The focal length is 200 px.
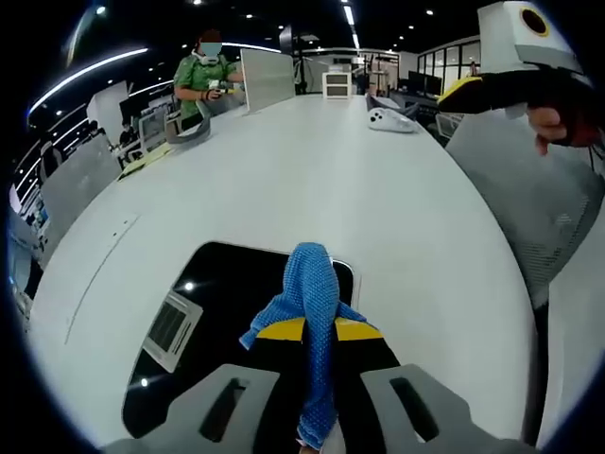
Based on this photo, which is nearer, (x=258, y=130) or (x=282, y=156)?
(x=282, y=156)

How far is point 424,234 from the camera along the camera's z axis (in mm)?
189

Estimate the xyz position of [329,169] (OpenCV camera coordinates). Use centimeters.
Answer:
(2.4, -9.5, 29.8)

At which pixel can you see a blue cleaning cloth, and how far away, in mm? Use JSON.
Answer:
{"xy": [310, 288], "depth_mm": 117}

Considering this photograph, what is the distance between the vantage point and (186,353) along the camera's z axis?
107 millimetres

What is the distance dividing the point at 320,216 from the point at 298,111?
2.380 ft

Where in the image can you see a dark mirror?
(222, 326)

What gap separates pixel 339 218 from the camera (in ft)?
0.702

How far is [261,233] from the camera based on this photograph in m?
0.204

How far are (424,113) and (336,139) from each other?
2.349m

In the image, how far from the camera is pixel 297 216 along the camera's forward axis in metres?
0.220

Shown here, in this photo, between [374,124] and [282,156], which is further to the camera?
[374,124]

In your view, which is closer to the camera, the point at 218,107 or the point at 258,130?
the point at 258,130

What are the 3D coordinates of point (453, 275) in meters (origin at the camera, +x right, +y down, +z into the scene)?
(0.129, 0.041, 0.149)

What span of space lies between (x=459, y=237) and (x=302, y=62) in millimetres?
2100

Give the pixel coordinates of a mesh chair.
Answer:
(525, 200)

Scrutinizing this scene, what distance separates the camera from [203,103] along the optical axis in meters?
1.019

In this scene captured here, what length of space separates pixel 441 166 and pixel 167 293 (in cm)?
45.2

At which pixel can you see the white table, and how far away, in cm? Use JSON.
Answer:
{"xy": [312, 180], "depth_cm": 27.8}

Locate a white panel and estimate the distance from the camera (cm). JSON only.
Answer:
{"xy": [267, 78], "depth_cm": 88.5}

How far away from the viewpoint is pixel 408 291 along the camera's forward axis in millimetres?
144

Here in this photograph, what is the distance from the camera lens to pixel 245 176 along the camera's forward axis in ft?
1.002
